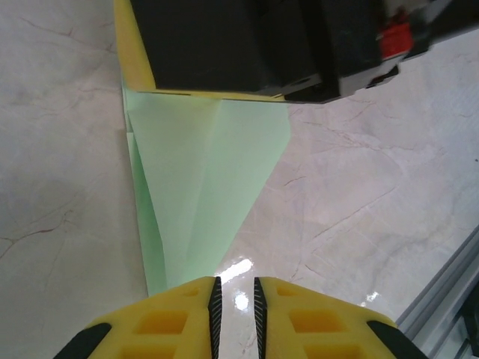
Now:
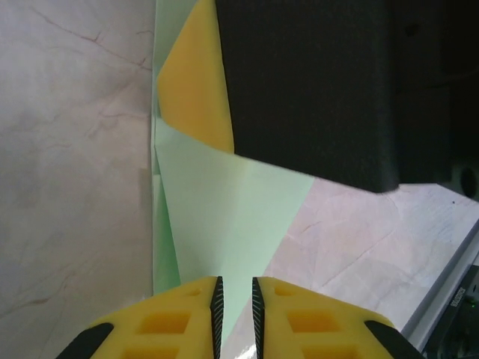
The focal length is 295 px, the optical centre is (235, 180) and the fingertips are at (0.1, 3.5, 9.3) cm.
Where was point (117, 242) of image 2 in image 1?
[104, 186]
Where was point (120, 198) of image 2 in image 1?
[102, 152]
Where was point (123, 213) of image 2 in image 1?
[106, 163]
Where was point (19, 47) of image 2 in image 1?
[12, 45]
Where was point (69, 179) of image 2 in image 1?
[60, 139]
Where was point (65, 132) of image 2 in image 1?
[53, 104]
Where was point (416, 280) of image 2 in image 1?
[435, 238]
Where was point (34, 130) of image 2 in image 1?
[30, 104]
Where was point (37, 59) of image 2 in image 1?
[26, 53]
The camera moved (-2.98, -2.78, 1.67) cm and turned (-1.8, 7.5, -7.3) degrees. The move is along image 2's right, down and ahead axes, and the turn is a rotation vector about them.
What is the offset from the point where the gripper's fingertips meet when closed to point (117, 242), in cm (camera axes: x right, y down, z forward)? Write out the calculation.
Match in image 1: (104, 186)
Lens distortion: small
Corrected for the turn = (104, 186) rotated by (1.8, -7.5, 7.3) degrees = (56, 156)
Parallax in y = 156 − 242 = -86 px
Pixels from centre = 156 − 180 = -24 px
Depth = (focal length × move down − pixels from centre × move ahead) ÷ parallax = (295 × (-2.78) − (-24) × 1.67) ÷ (-86) = (-820.1 − (-40.08)) ÷ (-86) = -780.02 ÷ (-86) = 9.1 cm
Right of the camera = (x − centre x) × depth ÷ focal length = (117 − 235) × 9.1 ÷ 295 = -3.6 cm
Down from the camera = (y − centre y) × depth ÷ focal length = (242 − 180) × 9.1 ÷ 295 = 1.9 cm
From the fingertips = (right, down, depth) − fingertips = (-3.6, 1.9, 9.1) − (0.1, 3.5, 9.3) = (-3.7, -1.6, -0.2) cm
If I closed now, would that point be between the fingertips? maybe
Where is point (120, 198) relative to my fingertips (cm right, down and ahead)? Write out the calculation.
Match in image 1: (102, 152)
Lens distortion: small
Corrected for the turn = (102, 152) rotated by (1.8, -7.5, 7.3) degrees = (57, 120)
Parallax in y = 120 − 198 = -78 px
Pixels from centre = 120 − 180 = -60 px
Depth = (focal length × move down − pixels from centre × move ahead) ÷ parallax = (295 × (-2.78) − (-60) × 1.67) ÷ (-78) = (-820.1 − (-100.2)) ÷ (-78) = -719.9 ÷ (-78) = 9.2 cm
Right of the camera = (x − centre x) × depth ÷ focal length = (120 − 235) × 9.2 ÷ 295 = -3.6 cm
Down from the camera = (y − centre y) × depth ÷ focal length = (198 − 180) × 9.2 ÷ 295 = 0.6 cm
From the fingertips = (right, down, depth) − fingertips = (-3.6, 0.6, 9.2) − (0.1, 3.5, 9.3) = (-3.7, -2.9, -0.1) cm
If I closed now, would that point be between the fingertips? no
